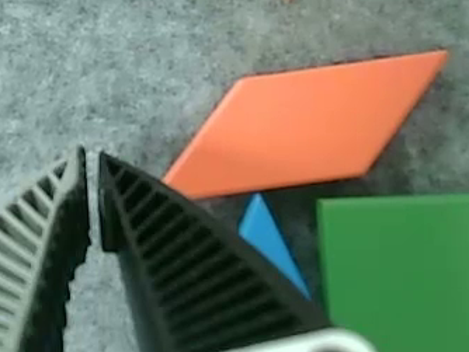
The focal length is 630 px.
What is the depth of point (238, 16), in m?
0.154
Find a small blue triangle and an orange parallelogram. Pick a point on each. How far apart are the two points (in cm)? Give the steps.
Small blue triangle: at (259, 229), depth ~ 13.5 cm
Orange parallelogram: at (299, 126), depth ~ 13.6 cm
Difference in the image plane ~ 2.4 cm
Depth difference = 13.6 - 13.5 = 0.1 cm
Straight-line distance = sqrt(difference in the image plane**2 + depth difference**2) = sqrt(2.4**2 + 0.1**2) = 2.4 cm
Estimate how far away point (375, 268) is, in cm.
13.4
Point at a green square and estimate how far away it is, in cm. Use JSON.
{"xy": [412, 281], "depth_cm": 13.3}
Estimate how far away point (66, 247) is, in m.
0.108
